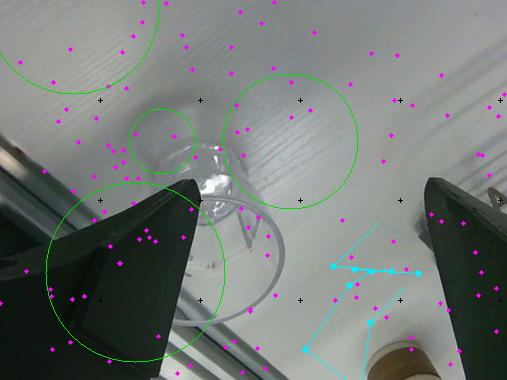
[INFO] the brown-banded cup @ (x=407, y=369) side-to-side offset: 9.4 centimeters right
